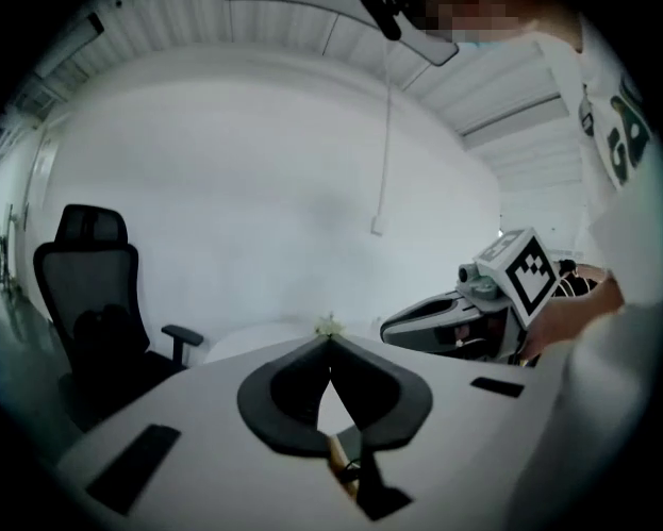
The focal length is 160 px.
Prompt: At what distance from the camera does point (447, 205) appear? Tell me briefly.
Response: Point (447, 205) appears at a camera distance of 107.3 centimetres.

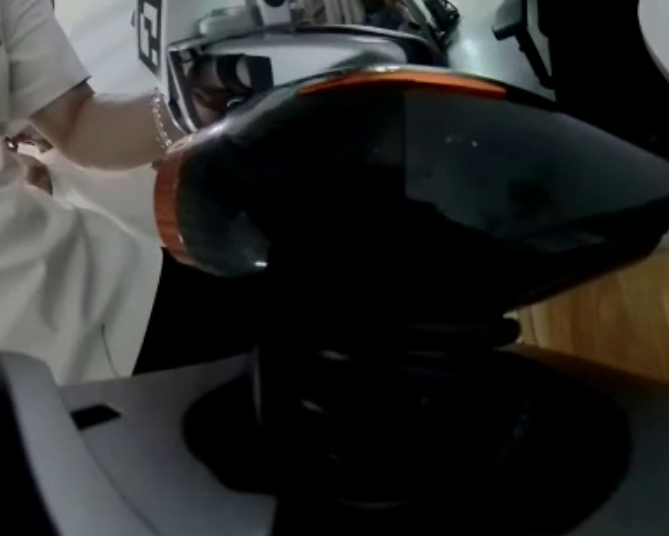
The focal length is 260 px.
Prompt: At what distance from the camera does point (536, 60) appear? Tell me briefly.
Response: Point (536, 60) appears at a camera distance of 41.1 centimetres.

